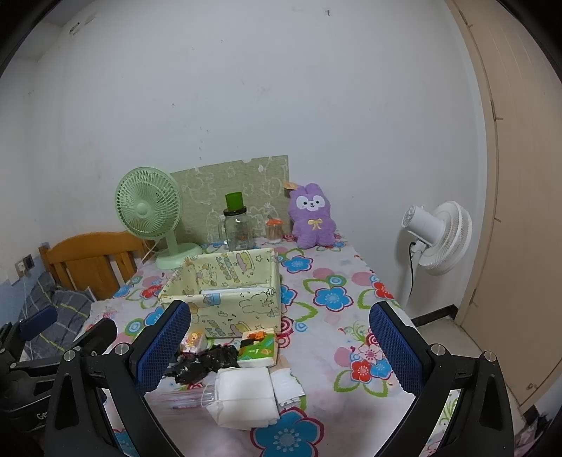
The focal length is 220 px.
- the surface at <348, 340> distance from viewpoint (millimeters): 308
- the surface at <296, 162> depth (millimeters): 701
- lens-to-surface at <147, 76> distance (millimeters): 522
